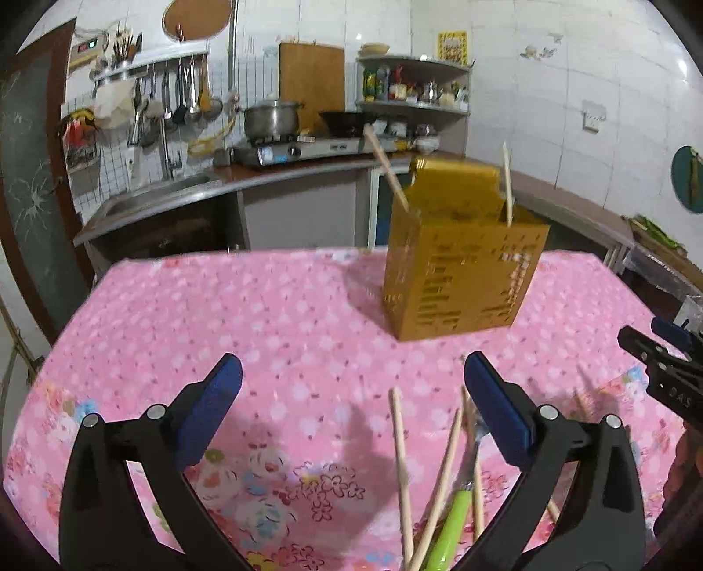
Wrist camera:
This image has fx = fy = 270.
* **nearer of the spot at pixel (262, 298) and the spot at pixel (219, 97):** spot at pixel (262, 298)
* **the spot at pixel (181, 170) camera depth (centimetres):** 103
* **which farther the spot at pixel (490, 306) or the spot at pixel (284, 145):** spot at pixel (284, 145)
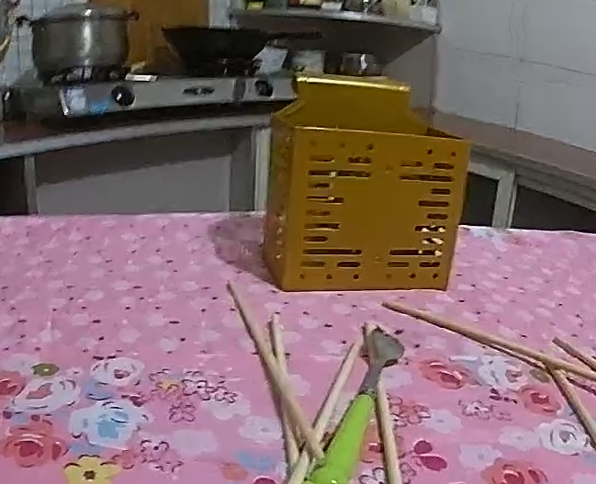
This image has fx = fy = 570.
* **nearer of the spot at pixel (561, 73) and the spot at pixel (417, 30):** spot at pixel (561, 73)
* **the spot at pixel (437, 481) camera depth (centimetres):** 25
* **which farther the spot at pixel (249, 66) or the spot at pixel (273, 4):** spot at pixel (273, 4)
